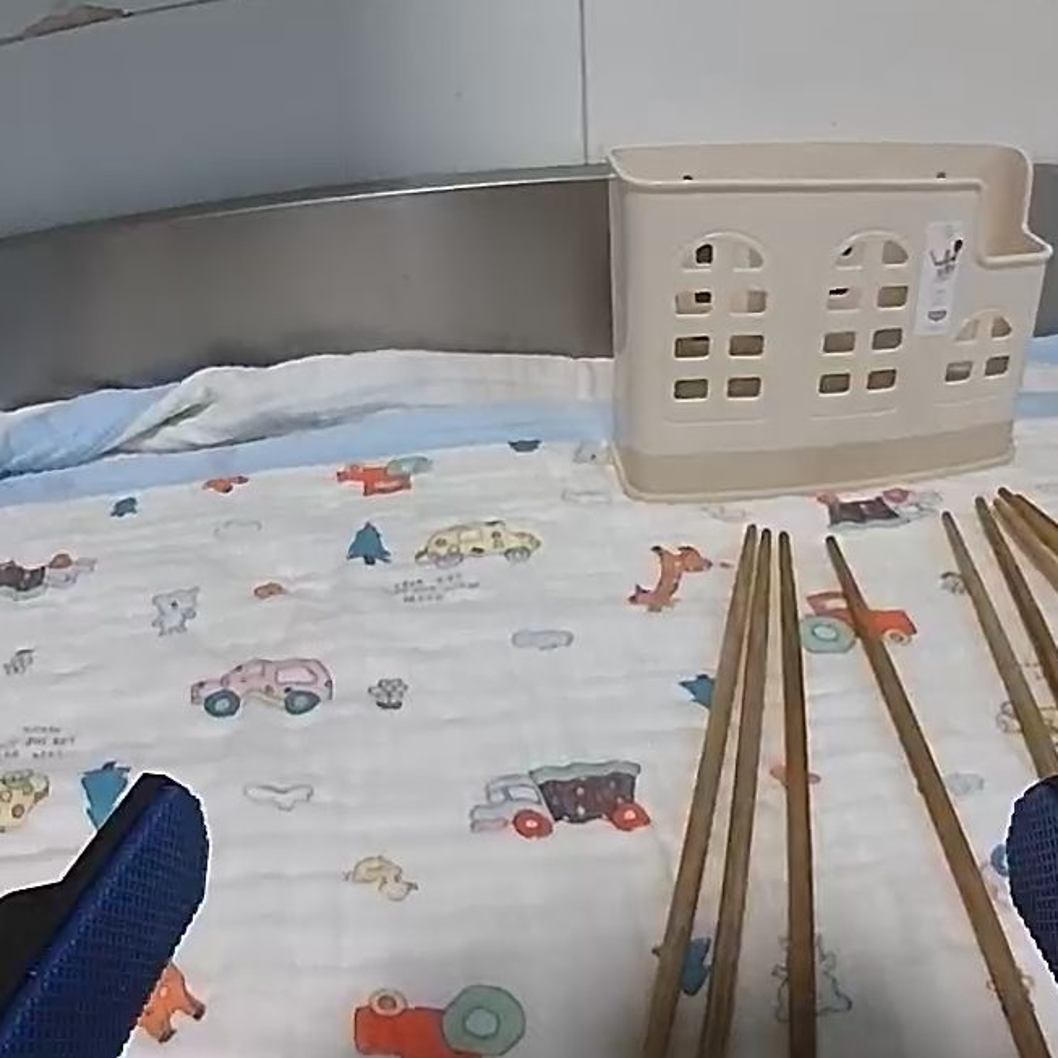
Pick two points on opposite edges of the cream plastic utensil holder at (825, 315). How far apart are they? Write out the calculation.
Actual span ~ 15.9 cm
Edge pixels: (829, 143), (836, 492)
Span in pixels = sqrt((836 - 829)**2 + (492 - 143)**2) = 349 px
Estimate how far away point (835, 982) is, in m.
0.238
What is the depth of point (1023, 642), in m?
0.349
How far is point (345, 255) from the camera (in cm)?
47.9
